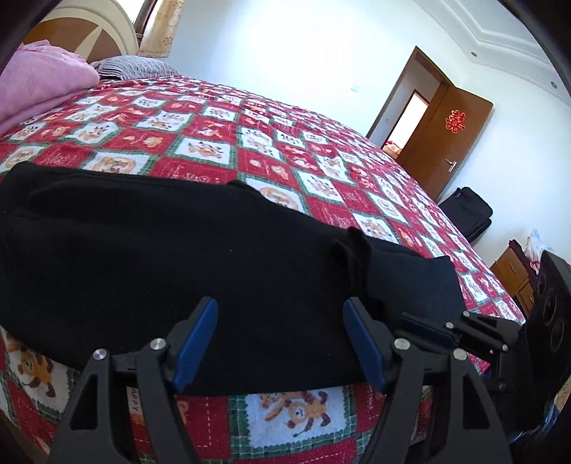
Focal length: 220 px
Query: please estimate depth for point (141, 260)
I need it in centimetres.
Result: Estimated at 12.1 cm.
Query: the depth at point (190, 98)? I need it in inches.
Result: Roughly 18.9 in.
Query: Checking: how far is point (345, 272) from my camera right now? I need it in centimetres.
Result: Point (345, 272) sits about 18.8 cm away.
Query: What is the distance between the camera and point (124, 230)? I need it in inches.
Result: The depth is 4.9 in.
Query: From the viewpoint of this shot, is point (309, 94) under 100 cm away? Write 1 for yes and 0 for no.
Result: 0
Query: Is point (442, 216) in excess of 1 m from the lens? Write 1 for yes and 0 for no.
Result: 0
